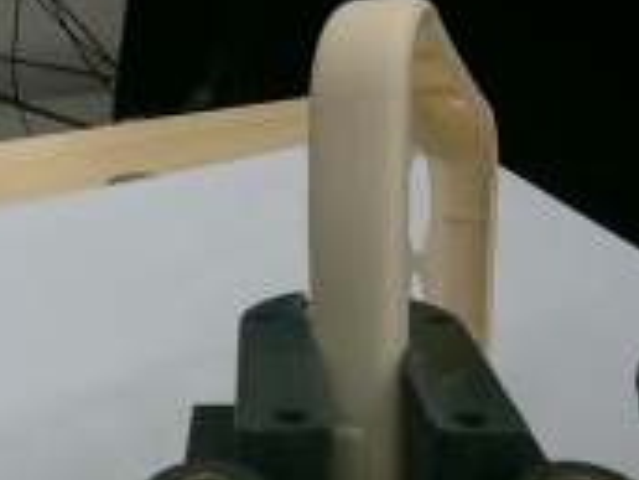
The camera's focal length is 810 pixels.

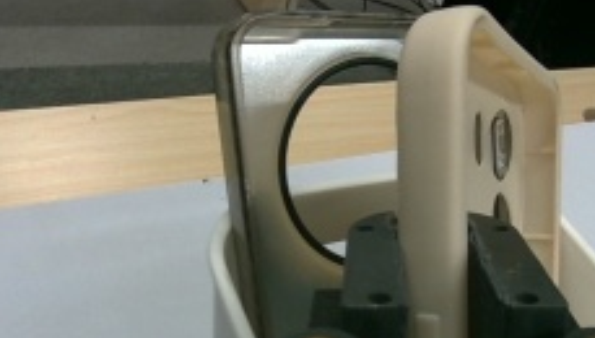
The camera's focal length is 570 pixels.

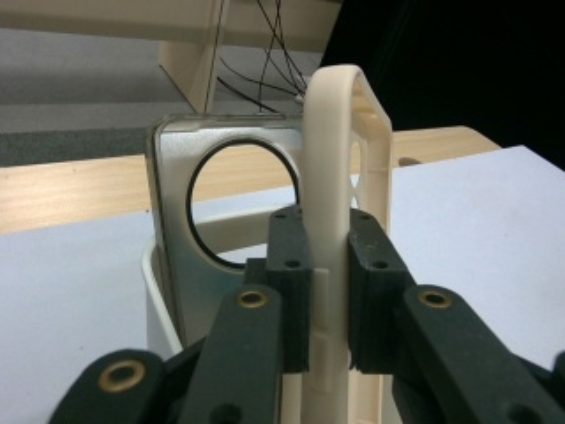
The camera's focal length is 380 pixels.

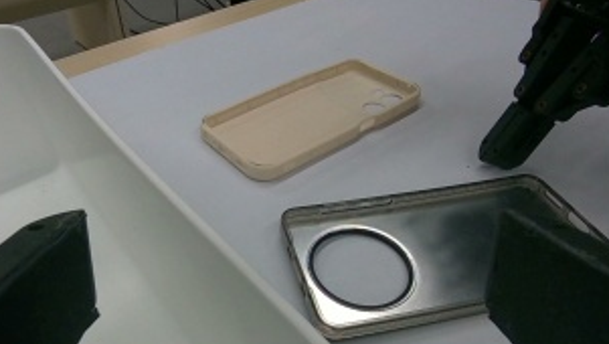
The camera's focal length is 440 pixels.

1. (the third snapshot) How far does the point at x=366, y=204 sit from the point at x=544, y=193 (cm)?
As the crow flies, the point at x=544, y=193 to the point at x=366, y=204 is 45.2 cm.
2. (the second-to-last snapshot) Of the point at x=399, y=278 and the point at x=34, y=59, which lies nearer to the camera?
Looking at the point at x=399, y=278 and the point at x=34, y=59, the camera sits closer to the point at x=399, y=278.
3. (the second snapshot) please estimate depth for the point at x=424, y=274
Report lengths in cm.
Seen from the camera, the point at x=424, y=274 lies at a depth of 8.9 cm.
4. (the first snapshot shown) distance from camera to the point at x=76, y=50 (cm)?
The point at x=76, y=50 has a depth from the camera of 189.8 cm.
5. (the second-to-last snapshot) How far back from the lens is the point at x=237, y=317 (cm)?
The point at x=237, y=317 is at a depth of 6.6 cm.
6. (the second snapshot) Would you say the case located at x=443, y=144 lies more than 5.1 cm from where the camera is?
yes
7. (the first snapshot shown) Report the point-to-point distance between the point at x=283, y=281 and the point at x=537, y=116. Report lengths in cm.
The point at x=283, y=281 and the point at x=537, y=116 are 86.4 cm apart.
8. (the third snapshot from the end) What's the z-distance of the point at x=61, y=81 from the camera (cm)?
As far as I can tell, the point at x=61, y=81 is 148.8 cm from the camera.
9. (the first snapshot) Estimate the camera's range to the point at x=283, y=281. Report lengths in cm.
The range from the camera to the point at x=283, y=281 is 40.9 cm.
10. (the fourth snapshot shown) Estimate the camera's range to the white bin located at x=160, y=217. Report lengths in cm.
The depth at the white bin located at x=160, y=217 is 14.4 cm.
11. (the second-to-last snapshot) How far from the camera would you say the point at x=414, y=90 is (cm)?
The range from the camera to the point at x=414, y=90 is 135.0 cm.
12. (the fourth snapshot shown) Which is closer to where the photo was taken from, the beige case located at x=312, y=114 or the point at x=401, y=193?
Of the point at x=401, y=193 and the beige case located at x=312, y=114, the one nearer the lens is the point at x=401, y=193.
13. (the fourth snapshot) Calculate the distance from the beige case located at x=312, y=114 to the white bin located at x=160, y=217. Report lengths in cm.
Taking depth into account, the beige case located at x=312, y=114 and the white bin located at x=160, y=217 are 22.7 cm apart.
